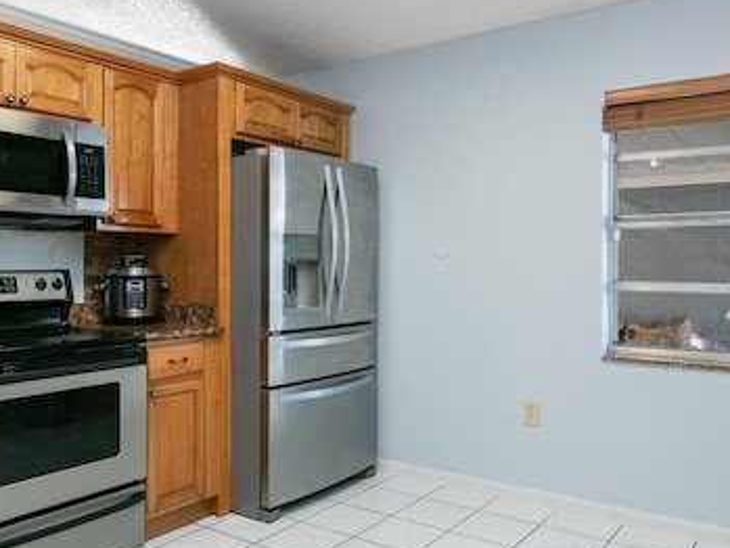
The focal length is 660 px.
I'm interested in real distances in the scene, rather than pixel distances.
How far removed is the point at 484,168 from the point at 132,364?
1.93 meters

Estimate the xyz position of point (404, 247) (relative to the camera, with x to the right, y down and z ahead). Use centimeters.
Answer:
(22, -15, 363)

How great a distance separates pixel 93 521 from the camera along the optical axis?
245 centimetres

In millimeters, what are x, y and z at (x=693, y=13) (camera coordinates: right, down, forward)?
(1408, -1121, 2812)

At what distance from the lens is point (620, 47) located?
2.98 metres

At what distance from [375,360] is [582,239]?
1.26 meters

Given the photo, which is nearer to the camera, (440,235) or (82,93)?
(82,93)

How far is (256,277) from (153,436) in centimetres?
80

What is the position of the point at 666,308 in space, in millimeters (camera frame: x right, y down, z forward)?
(1475, 166, 3263)

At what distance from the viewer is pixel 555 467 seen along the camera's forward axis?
3186mm

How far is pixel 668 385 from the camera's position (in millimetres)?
2909

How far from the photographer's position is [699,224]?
9.60 ft

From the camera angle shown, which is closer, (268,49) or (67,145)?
(67,145)

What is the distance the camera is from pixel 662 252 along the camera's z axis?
3.17 m

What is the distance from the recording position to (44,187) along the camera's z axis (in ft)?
8.39

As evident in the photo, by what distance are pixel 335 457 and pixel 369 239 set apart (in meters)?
1.12

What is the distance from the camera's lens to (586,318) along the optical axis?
121 inches

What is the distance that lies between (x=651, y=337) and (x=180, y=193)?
2.38m

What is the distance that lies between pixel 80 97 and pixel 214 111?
57cm

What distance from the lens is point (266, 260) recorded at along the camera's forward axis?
2.96 metres
